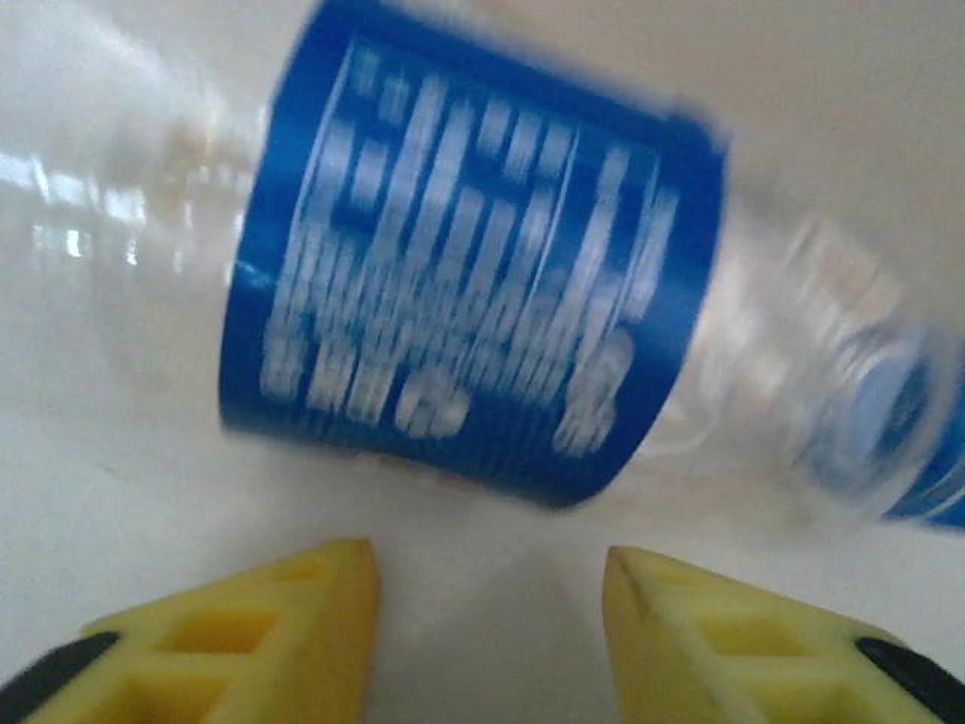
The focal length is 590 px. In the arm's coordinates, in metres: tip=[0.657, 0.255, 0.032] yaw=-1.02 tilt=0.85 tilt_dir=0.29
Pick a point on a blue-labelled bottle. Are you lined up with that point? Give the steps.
Blue-labelled bottle: pixel (347, 227)
Where the gripper would land if lowered vertically: (478, 573)
Gap right in the image ≈ -0.028 m
Gap up in the image ≈ 0.034 m
Image right, in the arm's axes = (cos(yaw), sin(yaw)) = (cos(-1.02), sin(-1.02)) = (0.523, -0.852)
Image up, in the arm's axes = (-sin(yaw), cos(yaw)) = (0.852, 0.523)
Move = gap right * image right + gap up * image up = -0.028 * (0.523, -0.852) + 0.034 * (0.852, 0.523) = (0.014, 0.042) m
Goal = tip + move = (0.657, 0.255) + (0.014, 0.042) = (0.671, 0.297) m
Length of the move = sqrt(0.014^2 + 0.042^2) = 0.044 m
Lined up (within 0.02 m)? 0.044 >= 0.02, so no
